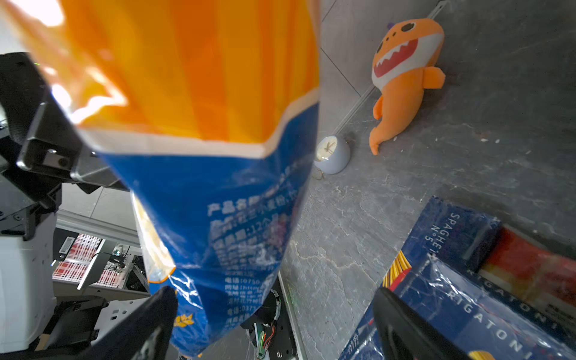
Before grasping the orange toy, what lateral and vertical alignment move is needed? Tell me briefly.
Shift 9.2 inches right and 3.4 inches up.
How far should the end effector advance along its axis to be level with the orange toy? Tell me briefly.
Close to 13.2 inches.
